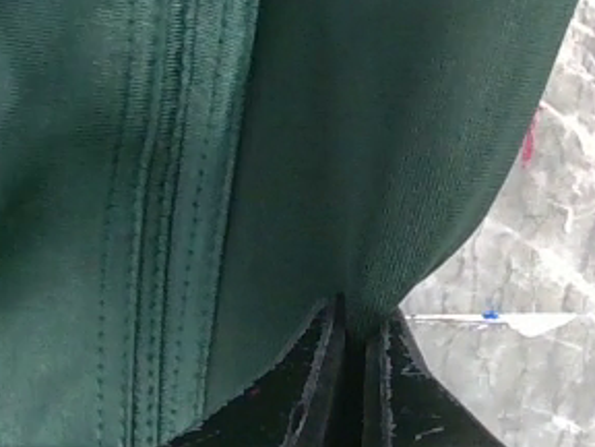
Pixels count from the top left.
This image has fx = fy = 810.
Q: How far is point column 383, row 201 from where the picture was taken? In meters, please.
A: 0.140 meters
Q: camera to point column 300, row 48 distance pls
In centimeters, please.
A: 15.3 centimeters
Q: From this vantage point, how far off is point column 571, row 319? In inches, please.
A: 8.1 inches
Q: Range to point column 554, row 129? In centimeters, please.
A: 18.7 centimeters
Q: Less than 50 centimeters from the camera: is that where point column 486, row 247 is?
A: yes
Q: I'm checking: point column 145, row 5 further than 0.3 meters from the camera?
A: no
